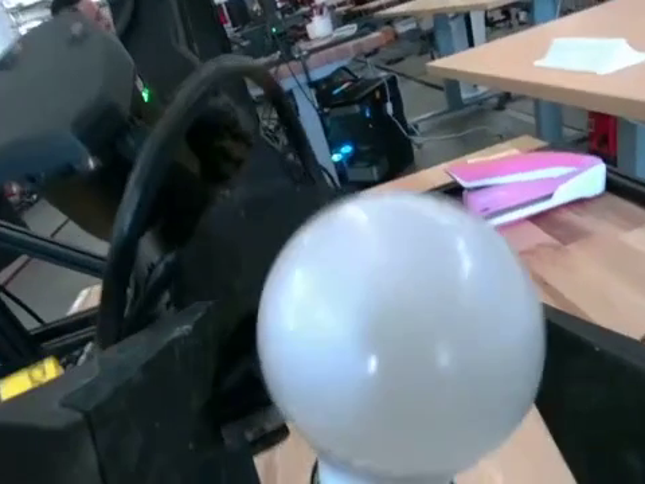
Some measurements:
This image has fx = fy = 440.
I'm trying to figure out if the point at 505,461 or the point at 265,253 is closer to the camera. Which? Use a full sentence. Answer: Between the point at 505,461 and the point at 265,253, the lens is nearest to the point at 265,253.
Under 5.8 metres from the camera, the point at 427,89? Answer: yep
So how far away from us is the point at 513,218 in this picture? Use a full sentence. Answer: The z-distance from the camera to the point at 513,218 is 0.478 metres.
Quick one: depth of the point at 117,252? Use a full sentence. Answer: The estimated depth of the point at 117,252 from the camera is 0.109 metres.
